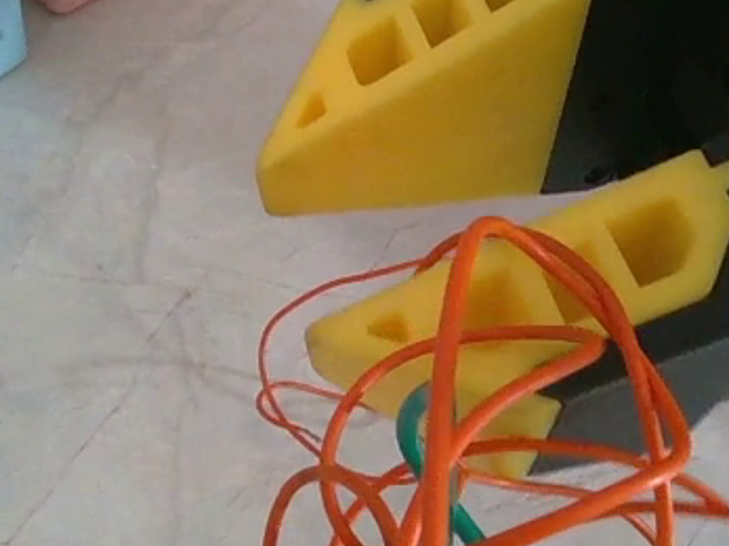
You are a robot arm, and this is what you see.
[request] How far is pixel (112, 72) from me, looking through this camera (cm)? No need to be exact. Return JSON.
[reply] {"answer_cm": 33}
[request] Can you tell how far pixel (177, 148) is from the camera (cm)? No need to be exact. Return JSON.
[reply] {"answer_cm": 32}
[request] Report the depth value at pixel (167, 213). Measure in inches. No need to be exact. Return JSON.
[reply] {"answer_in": 12}
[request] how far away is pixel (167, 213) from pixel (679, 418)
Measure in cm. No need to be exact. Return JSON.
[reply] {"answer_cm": 24}
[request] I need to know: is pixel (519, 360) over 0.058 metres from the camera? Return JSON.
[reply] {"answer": true}
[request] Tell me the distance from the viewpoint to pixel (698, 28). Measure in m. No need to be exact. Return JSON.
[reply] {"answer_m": 0.14}
